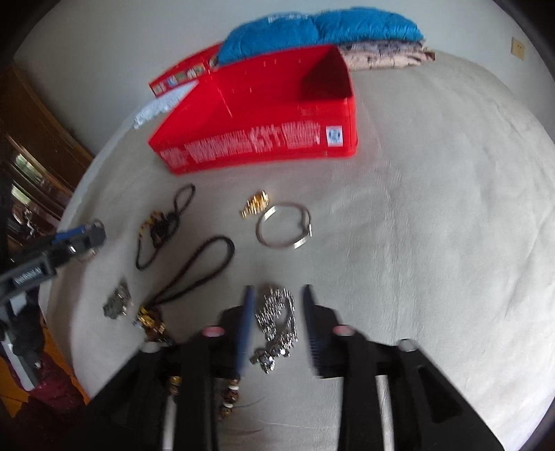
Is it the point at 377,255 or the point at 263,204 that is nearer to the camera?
the point at 377,255

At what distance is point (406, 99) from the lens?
22.5cm

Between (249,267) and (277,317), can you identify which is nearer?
(277,317)

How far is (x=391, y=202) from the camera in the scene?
0.166 m

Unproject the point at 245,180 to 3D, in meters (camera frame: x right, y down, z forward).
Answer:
(-0.035, -0.060, 0.223)

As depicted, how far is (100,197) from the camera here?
1.145 ft

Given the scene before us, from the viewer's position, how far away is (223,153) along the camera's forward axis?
221mm

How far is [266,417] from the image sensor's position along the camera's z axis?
0.383ft

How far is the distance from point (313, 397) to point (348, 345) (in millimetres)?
91

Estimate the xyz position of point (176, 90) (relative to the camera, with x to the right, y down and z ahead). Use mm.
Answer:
(-274, -398, 432)

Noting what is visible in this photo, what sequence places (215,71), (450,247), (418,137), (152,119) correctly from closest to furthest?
(450,247)
(418,137)
(215,71)
(152,119)

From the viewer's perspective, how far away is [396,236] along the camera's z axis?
0.152 metres

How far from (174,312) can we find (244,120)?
7.55 inches

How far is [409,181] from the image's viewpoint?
0.556 feet

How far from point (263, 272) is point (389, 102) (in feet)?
0.924

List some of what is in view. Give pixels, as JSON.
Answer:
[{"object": "loose chain", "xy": [278, 323]}]

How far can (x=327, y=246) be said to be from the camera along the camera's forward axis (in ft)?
0.543

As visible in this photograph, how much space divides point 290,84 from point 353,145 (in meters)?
0.226
